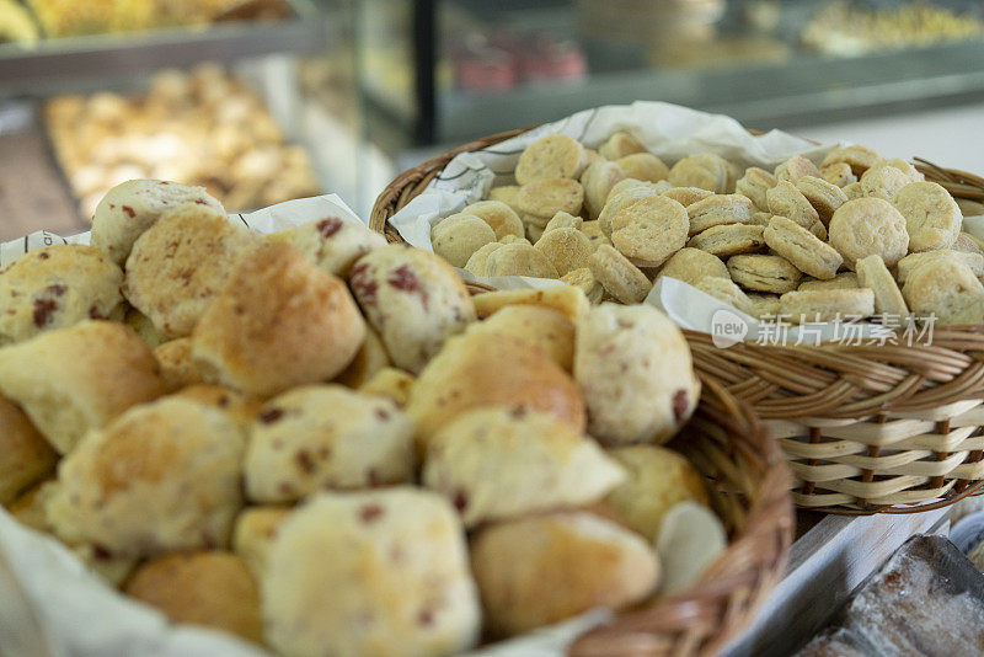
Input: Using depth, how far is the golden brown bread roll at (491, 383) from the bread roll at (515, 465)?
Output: around 52 millimeters
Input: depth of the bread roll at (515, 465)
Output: around 574 millimeters
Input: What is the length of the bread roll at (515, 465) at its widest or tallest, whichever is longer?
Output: around 84 millimeters
